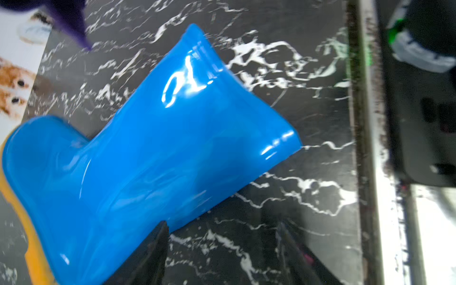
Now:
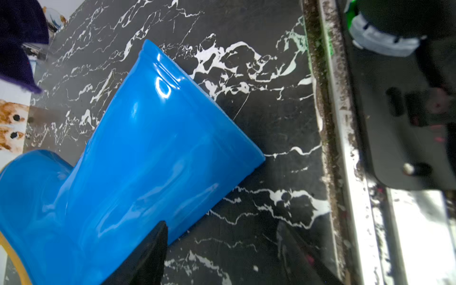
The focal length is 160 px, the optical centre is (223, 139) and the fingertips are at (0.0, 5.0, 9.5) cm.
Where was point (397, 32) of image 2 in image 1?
[439, 50]
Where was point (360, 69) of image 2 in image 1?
[398, 79]
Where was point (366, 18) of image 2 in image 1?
[412, 35]
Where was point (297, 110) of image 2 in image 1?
[333, 109]
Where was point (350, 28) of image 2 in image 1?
[393, 42]
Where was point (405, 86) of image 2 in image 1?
[439, 98]
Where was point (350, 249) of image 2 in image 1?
[369, 240]
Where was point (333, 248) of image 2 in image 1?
[356, 235]
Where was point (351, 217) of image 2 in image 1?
[375, 209]
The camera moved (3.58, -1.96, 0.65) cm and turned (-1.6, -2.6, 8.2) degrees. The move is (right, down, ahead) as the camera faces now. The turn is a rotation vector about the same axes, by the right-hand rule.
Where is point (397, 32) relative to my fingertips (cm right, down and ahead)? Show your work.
In image 1: (439, 50)
Lens distortion: small
Without the rotation = (439, 50) rotated by (1.6, 2.6, -8.2) degrees = (449, 5)
Shift in x = 449 - 397 = 52 px
Pixels from centre = 449 - 223 = 226 px
Depth = (focal length * move right - pixels from centre * move ahead) / shift = (160 * 3.58 - 226 * 0.65) / 52 = (572.8 - 146.9) / 52 = 425.9 / 52 = 8.2 cm
Right of the camera: about 9.0 cm
Down from the camera: about -5.2 cm
From the fingertips = (right, down, depth) - fingertips = (9.0, -5.2, 8.2) - (0.0, 5.0, 9.5) = (9.0, -10.2, -1.3) cm
Is that point where the fingertips would close? no
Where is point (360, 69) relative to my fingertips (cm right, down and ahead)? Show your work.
In image 1: (398, 79)
Lens distortion: small
Without the rotation = (398, 79) rotated by (1.6, 2.6, -8.2) degrees = (406, 44)
Shift in x = 406 - 360 = 46 px
Pixels from centre = 406 - 223 = 183 px
Depth = (focal length * move right - pixels from centre * move ahead) / shift = (160 * 3.58 - 183 * 0.65) / 46 = (572.8 - 118.95) / 46 = 453.85 / 46 = 9.9 cm
Right of the camera: about 8.5 cm
Down from the camera: about -4.0 cm
From the fingertips = (right, down, depth) - fingertips = (8.5, -4.0, 9.9) - (0.0, 5.0, 9.5) = (8.5, -9.0, 0.4) cm
Is that point where the fingertips would close? no
